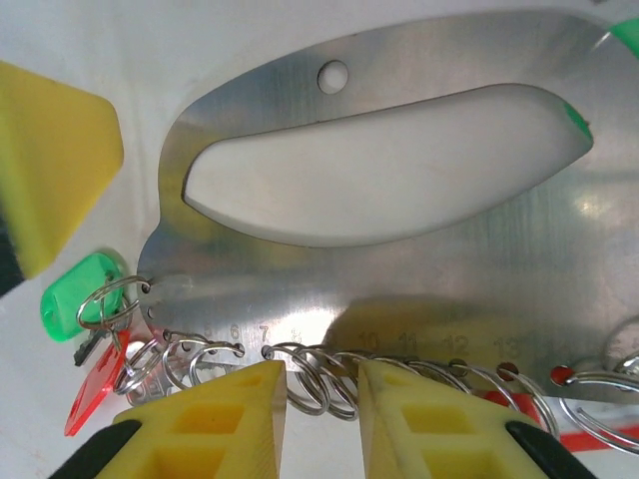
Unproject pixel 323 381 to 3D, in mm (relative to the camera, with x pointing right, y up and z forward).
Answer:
(2, -40, 111)

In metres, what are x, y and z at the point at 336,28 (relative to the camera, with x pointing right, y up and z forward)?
(0.005, 0.053, 0.097)

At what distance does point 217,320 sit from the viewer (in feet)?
0.400

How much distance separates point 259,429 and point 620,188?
0.084 meters

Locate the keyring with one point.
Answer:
(432, 370)

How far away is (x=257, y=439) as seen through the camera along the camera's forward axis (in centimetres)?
6.0

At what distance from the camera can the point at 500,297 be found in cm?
9.0

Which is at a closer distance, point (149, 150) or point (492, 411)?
point (492, 411)

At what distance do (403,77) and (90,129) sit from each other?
2.72 inches

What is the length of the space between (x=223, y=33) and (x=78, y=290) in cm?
10.1

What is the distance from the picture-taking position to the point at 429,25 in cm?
8.9

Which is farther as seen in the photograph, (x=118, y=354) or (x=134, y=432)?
(x=118, y=354)

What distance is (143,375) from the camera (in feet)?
0.446

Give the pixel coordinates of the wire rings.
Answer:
(318, 387)

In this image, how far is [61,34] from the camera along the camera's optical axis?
0.434 ft

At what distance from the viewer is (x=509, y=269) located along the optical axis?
8.9 centimetres

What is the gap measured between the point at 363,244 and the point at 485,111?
1.65 inches

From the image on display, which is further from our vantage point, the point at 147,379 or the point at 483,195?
the point at 147,379

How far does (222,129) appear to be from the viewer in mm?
113
